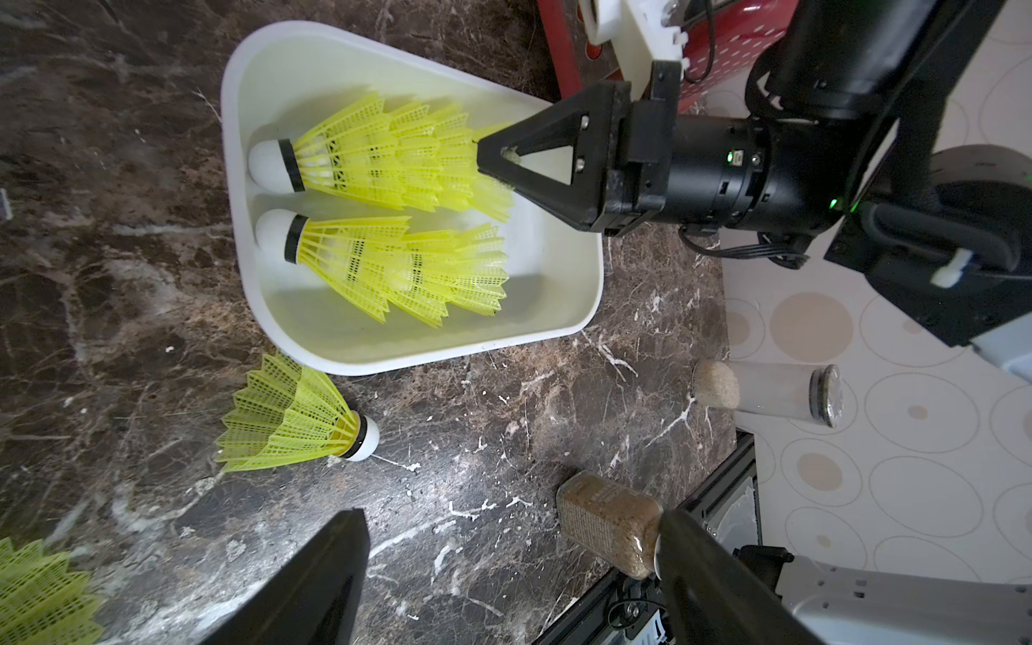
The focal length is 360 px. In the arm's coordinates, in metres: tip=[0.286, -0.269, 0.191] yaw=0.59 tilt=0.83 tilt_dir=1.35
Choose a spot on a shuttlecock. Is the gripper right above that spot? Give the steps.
Shuttlecock: at (292, 422)
Where the gripper would land: (352, 426)
Error right in the picture ~ -0.035 m
Error up in the picture ~ 0.010 m
Picture right, in the arm's axes = (cos(yaw), sin(yaw)) = (cos(0.59), sin(0.59)) = (0.831, 0.556)
Picture up, in the arm's axes = (-sin(yaw), cos(yaw)) = (-0.556, 0.831)
Move = error right * picture right + error up * picture up = -0.035 * (0.831, 0.556) + 0.010 * (-0.556, 0.831) = (-0.035, -0.011) m
New position = tip + move = (0.286, -0.269) + (-0.035, -0.011) = (0.251, -0.280) m
Distance to move = sqrt((-0.035)**2 + (-0.011)**2) = 0.037 m
Lined up (within 0.02 m)? 0.037 >= 0.02, so no
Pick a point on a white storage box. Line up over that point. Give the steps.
White storage box: at (302, 68)
Where the gripper would land: (352, 426)
Error right in the picture ~ -0.034 m
Error up in the picture ~ 0.179 m
Picture right, in the arm's axes = (cos(yaw), sin(yaw)) = (cos(0.59), sin(0.59)) = (0.831, 0.556)
Picture up, in the arm's axes = (-sin(yaw), cos(yaw)) = (-0.556, 0.831)
Move = error right * picture right + error up * picture up = -0.034 * (0.831, 0.556) + 0.179 * (-0.556, 0.831) = (-0.128, 0.130) m
New position = tip + move = (0.286, -0.269) + (-0.128, 0.130) = (0.158, -0.139) m
Distance to move = sqrt((-0.128)**2 + 0.130**2) = 0.182 m
Lined up before the move (within 0.02 m)? 0.182 >= 0.02, so no
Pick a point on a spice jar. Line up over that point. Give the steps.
Spice jar: at (607, 516)
Where the gripper would land: (352, 426)
Error right in the picture ~ 0.199 m
Error up in the picture ~ -0.091 m
Picture right, in the arm's axes = (cos(yaw), sin(yaw)) = (cos(0.59), sin(0.59)) = (0.831, 0.556)
Picture up, in the arm's axes = (-sin(yaw), cos(yaw)) = (-0.556, 0.831)
Move = error right * picture right + error up * picture up = 0.199 * (0.831, 0.556) + (-0.091) * (-0.556, 0.831) = (0.216, 0.035) m
New position = tip + move = (0.286, -0.269) + (0.216, 0.035) = (0.502, -0.234) m
Distance to move = sqrt(0.216**2 + 0.035**2) = 0.219 m
Lined up before the move (within 0.02 m)? 0.219 >= 0.02, so no
